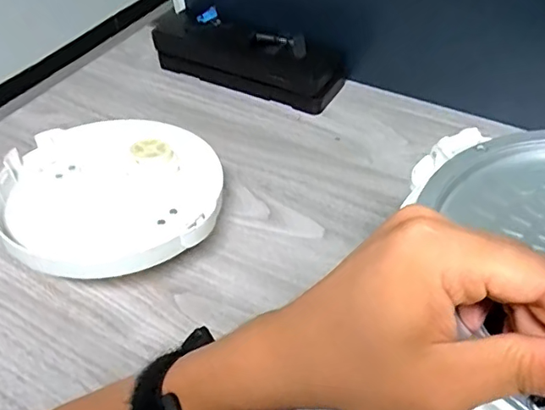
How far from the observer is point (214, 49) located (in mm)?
679

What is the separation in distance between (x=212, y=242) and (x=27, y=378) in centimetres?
18.7

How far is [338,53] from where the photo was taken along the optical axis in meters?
0.627

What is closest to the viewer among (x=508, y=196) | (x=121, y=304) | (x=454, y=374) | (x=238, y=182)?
(x=454, y=374)

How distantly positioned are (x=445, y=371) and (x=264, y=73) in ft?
1.719

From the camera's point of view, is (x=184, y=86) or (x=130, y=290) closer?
(x=130, y=290)

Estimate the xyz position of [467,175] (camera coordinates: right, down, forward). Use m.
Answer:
(0.105, -0.016, 0.284)

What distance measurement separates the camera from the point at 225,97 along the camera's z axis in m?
0.656

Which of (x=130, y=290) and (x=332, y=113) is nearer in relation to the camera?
(x=130, y=290)

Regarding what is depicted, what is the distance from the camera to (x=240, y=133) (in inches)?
24.58

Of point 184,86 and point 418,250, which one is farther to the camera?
point 184,86

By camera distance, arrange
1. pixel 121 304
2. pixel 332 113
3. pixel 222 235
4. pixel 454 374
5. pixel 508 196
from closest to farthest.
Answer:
1. pixel 454 374
2. pixel 508 196
3. pixel 121 304
4. pixel 222 235
5. pixel 332 113

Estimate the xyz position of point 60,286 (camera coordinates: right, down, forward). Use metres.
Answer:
(-0.187, 0.072, 0.465)

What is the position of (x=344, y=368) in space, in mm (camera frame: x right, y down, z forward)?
(25, 56, 181)

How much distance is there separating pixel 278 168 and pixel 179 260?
6.29 inches

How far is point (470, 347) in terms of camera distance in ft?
0.583

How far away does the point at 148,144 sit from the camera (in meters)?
0.510

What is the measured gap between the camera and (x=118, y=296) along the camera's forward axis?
0.459m

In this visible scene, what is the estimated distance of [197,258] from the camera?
485 mm

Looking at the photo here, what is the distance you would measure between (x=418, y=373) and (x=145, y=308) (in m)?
0.327

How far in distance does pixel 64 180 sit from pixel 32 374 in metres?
0.185

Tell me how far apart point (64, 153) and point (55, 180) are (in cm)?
3.4

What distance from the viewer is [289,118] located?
24.73 inches
